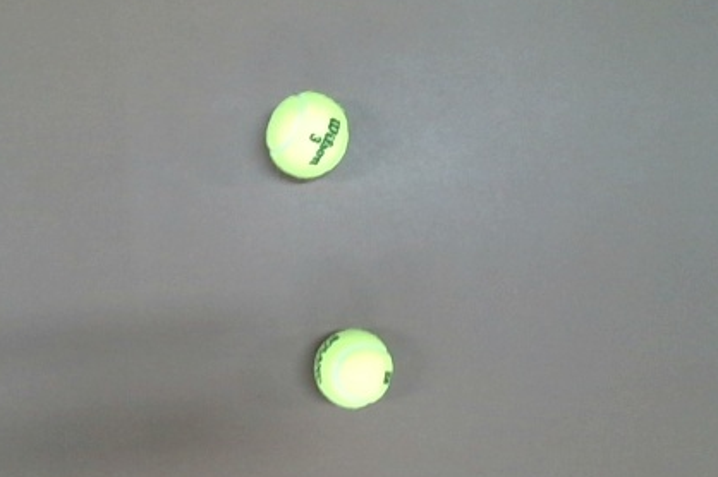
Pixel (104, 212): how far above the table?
0.0 inches

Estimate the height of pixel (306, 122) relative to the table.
2.3 inches

